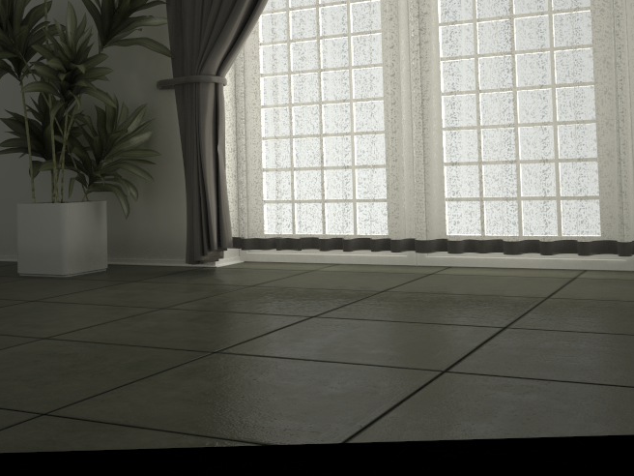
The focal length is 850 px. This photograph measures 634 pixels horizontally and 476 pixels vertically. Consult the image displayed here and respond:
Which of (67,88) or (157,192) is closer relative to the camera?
(67,88)

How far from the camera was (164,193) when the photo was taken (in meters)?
4.52

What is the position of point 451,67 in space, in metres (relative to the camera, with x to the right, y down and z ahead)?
(0.59, -0.74, 3.68)

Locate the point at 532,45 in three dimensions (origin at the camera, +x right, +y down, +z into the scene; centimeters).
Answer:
(92, -82, 361)

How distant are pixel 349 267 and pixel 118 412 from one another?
2.57m

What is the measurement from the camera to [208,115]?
402cm

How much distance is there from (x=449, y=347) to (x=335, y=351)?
0.29m

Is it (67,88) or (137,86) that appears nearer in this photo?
(67,88)

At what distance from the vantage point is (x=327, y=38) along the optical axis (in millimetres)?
3952

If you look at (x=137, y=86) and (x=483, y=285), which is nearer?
(x=483, y=285)

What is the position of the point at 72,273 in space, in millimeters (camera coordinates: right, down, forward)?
(-1176, 170, 4129)

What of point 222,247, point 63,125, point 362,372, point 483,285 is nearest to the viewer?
point 362,372

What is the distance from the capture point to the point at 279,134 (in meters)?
4.11

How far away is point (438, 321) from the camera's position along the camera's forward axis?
2.64 meters

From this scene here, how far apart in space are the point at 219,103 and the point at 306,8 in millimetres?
622

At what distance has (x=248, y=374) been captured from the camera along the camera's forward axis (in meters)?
2.00

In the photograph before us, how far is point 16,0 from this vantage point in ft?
12.9

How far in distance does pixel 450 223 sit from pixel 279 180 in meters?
0.88

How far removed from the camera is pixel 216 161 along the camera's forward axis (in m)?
4.07

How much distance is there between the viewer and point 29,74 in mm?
4884

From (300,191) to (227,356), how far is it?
192 centimetres

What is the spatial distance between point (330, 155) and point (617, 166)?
1277 millimetres

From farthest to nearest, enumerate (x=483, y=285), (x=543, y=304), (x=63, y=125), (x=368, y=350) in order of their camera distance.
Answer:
1. (x=63, y=125)
2. (x=483, y=285)
3. (x=543, y=304)
4. (x=368, y=350)
